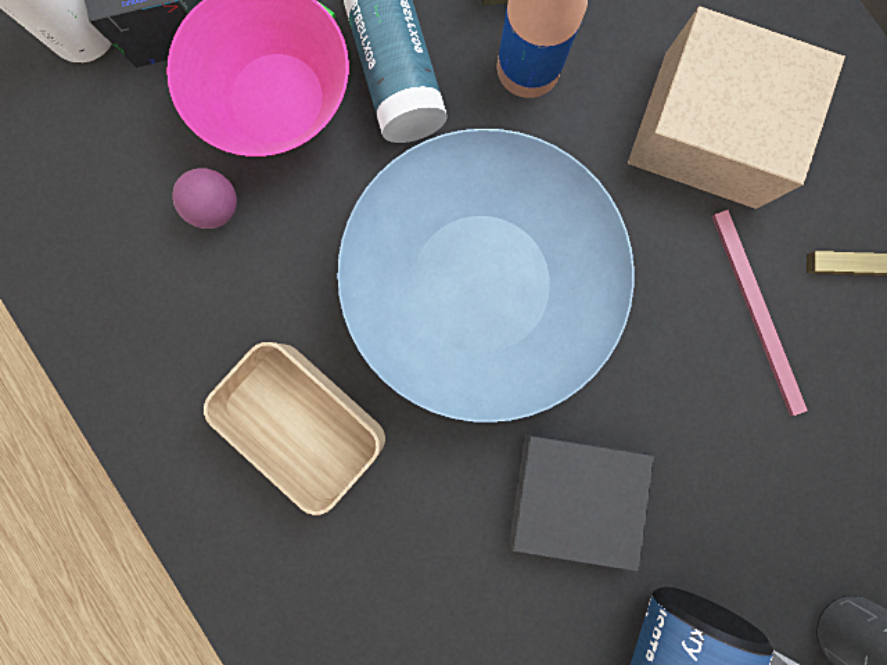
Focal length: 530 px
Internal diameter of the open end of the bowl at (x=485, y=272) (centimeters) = 19.5
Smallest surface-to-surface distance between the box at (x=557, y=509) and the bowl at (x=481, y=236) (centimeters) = 2.9
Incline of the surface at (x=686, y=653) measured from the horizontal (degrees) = 42
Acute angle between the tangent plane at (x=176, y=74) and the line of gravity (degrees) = 32
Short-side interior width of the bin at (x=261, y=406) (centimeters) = 6.7
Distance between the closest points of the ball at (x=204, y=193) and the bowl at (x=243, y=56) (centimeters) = 2.1
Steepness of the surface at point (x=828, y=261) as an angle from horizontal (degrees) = 0
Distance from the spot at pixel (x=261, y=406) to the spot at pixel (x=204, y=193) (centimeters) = 15.7
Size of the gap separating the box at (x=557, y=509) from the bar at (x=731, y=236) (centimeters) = 11.4
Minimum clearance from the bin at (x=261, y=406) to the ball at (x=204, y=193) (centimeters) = 9.5
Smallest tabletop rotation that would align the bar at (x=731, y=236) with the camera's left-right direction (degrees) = 71
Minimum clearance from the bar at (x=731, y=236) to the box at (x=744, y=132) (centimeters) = 1.0
